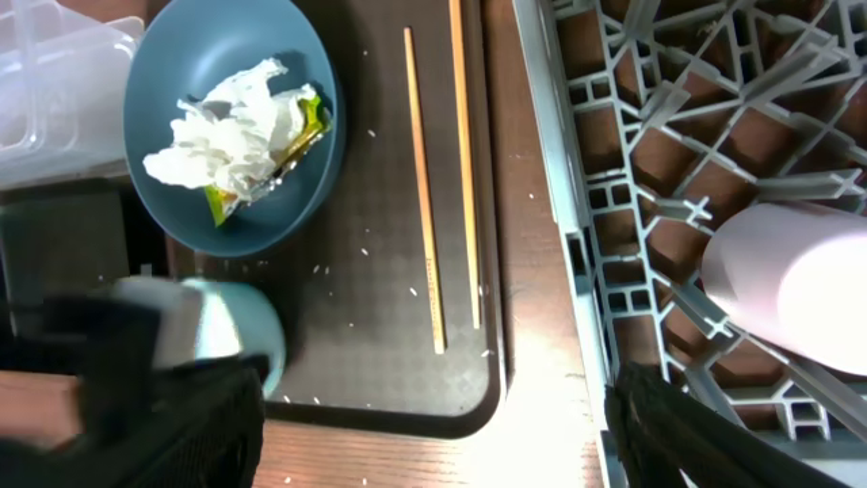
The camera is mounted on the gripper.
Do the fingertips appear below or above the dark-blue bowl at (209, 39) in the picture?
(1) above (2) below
(2) below

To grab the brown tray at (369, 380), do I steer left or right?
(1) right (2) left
(2) left

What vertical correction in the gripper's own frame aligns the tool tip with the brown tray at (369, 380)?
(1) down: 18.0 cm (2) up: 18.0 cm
(1) down: 18.0 cm

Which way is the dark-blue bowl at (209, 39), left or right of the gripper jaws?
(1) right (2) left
(2) left

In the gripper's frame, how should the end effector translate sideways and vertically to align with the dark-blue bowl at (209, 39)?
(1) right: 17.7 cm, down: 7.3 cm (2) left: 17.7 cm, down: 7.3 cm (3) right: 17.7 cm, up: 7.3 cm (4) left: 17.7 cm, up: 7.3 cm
(4) left: 17.7 cm, up: 7.3 cm

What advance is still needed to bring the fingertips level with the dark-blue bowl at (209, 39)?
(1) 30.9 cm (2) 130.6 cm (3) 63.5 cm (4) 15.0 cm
(1) 30.9 cm

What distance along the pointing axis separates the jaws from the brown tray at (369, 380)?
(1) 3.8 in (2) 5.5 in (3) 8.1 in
(3) 8.1 in

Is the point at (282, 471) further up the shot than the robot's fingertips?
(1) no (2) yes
(1) no

